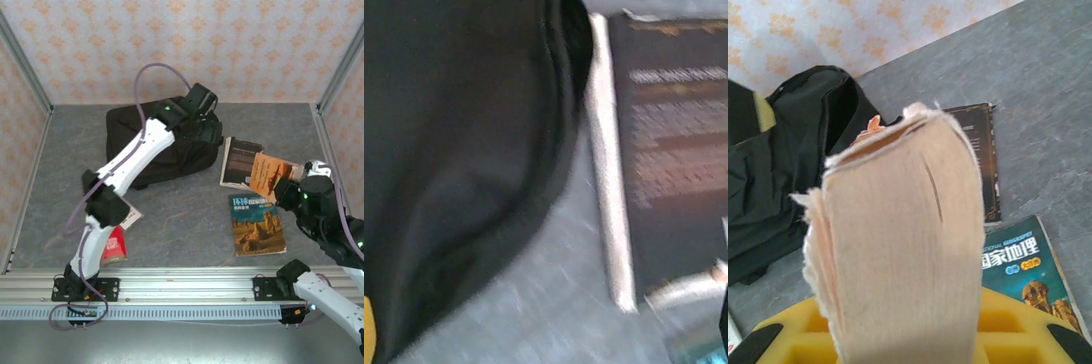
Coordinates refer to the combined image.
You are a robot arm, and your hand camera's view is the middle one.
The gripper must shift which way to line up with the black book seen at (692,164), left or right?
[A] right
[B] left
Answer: A
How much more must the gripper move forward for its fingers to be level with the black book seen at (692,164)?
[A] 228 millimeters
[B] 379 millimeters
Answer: A
